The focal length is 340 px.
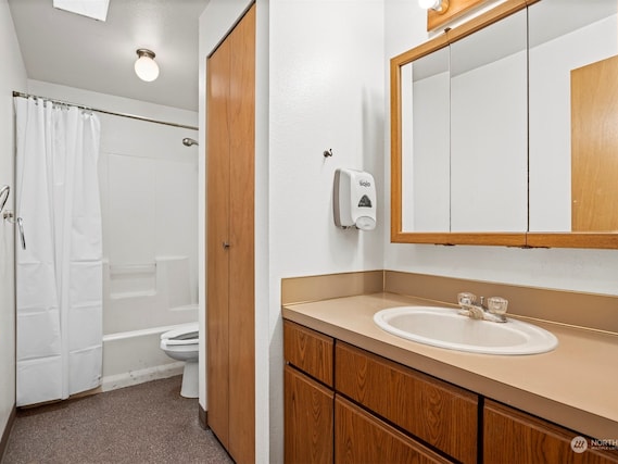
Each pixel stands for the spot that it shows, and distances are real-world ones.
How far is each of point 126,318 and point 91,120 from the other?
5.54ft

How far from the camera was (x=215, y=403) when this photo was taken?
187 centimetres

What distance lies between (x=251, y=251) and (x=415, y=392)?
0.88m

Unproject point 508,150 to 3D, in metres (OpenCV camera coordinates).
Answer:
(0.73, -0.30, 1.25)

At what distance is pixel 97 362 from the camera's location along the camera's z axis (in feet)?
8.12

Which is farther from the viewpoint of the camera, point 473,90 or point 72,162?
point 72,162

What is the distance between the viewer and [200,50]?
2060 millimetres

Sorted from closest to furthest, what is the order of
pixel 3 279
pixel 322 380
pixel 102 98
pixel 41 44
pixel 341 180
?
pixel 322 380 → pixel 341 180 → pixel 3 279 → pixel 41 44 → pixel 102 98

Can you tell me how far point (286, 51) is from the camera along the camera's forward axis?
4.59 ft

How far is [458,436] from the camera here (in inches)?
30.6

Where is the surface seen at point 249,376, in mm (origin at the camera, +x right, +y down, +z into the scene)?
(-267, 643, 1499)

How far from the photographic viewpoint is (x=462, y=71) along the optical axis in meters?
1.39

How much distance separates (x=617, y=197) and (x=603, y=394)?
2.06 ft

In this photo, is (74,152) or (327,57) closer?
(327,57)

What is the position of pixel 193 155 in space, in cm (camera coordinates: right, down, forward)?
(-117, -77, 342)

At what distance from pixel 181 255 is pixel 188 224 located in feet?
1.06

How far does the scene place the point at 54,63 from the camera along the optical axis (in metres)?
2.45

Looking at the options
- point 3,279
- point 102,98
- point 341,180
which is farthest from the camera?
point 102,98

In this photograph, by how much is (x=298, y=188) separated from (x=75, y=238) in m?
1.94

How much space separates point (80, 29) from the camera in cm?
206

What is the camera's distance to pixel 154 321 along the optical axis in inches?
124

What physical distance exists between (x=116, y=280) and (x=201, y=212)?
1.49 metres

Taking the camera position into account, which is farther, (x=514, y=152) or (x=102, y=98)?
(x=102, y=98)
